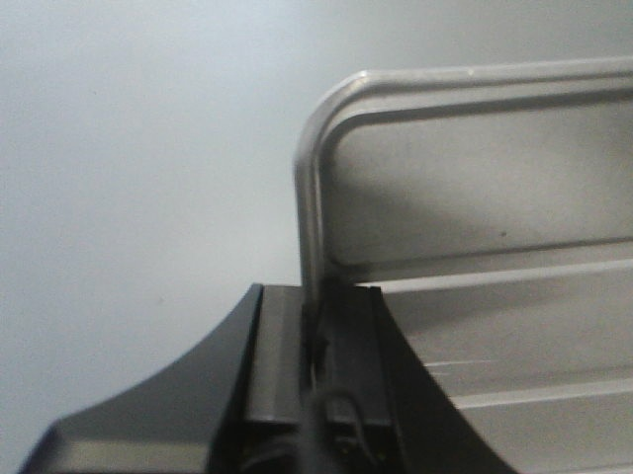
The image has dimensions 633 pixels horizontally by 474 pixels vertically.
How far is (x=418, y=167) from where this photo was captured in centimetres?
12.2

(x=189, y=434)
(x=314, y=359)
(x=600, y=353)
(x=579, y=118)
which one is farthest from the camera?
(x=600, y=353)

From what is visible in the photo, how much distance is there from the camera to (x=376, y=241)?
126mm

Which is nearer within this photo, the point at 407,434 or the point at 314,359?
the point at 407,434

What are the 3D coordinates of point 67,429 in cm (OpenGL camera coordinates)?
(-2.9, -2.7, -6.1)

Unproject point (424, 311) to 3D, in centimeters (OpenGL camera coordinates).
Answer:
(4.1, -3.3, -16.6)

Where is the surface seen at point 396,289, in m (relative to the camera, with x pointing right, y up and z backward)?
(0.029, -0.023, -0.152)

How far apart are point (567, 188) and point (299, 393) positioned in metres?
0.093

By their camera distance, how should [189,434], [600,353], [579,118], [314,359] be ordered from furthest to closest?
[600,353], [579,118], [314,359], [189,434]

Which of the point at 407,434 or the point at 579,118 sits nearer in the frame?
the point at 407,434

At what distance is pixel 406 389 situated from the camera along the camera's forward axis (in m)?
0.080

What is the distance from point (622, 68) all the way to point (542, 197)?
0.038m

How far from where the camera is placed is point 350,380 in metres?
0.082

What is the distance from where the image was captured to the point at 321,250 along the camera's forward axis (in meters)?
0.120

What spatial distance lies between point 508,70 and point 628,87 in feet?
0.144

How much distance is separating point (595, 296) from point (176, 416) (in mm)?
159

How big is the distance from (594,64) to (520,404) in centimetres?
12.3

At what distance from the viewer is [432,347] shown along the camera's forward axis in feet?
0.554

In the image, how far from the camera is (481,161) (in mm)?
127

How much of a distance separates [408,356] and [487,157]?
0.202 feet

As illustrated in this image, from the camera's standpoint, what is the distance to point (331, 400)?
0.078 meters

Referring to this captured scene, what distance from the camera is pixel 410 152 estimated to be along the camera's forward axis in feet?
0.391
